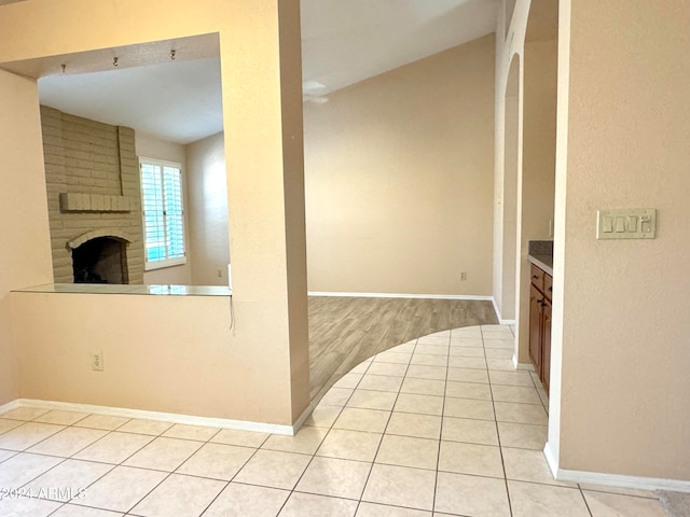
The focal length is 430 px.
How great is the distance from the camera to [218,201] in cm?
705

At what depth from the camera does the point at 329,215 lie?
6391 millimetres

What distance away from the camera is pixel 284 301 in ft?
7.57

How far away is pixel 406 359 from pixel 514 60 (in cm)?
267

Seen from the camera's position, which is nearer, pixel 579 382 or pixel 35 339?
pixel 579 382

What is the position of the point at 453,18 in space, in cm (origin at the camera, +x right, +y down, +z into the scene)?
(121, -269, 479)

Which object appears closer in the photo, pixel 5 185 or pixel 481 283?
pixel 5 185

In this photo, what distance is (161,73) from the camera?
4262 millimetres

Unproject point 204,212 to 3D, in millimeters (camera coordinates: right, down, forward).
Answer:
(-2354, -767, 7152)

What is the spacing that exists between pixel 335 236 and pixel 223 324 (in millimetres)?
4069

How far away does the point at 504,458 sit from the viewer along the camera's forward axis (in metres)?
2.11

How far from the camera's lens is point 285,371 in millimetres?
2352

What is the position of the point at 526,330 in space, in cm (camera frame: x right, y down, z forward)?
(137, 54, 322)

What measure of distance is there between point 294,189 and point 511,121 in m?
2.95

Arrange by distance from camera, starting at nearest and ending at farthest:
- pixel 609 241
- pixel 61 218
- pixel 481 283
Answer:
pixel 609 241
pixel 61 218
pixel 481 283

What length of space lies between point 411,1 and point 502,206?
2.23 m

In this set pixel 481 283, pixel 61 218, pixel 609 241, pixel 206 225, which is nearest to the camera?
pixel 609 241

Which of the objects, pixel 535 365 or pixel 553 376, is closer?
pixel 553 376

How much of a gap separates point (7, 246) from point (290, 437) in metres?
2.14

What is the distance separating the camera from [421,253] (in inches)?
239

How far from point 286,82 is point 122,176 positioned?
14.1 feet

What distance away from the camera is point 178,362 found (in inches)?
98.7

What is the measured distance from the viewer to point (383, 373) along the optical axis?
10.7 ft
